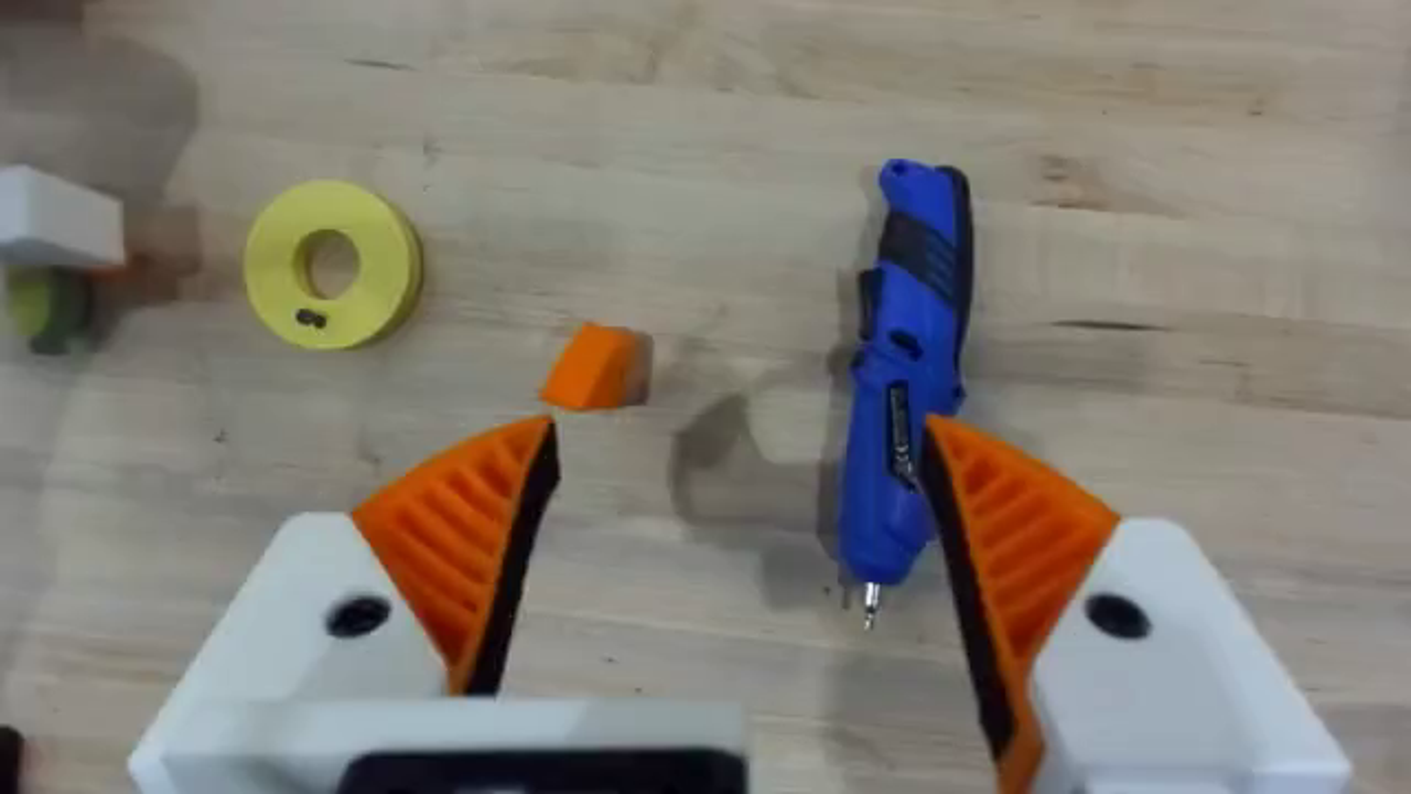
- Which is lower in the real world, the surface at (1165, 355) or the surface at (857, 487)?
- the surface at (1165, 355)
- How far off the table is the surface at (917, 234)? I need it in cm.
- roughly 3.5 cm
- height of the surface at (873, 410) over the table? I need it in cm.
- roughly 3.8 cm
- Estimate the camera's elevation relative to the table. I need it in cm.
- roughly 41.7 cm
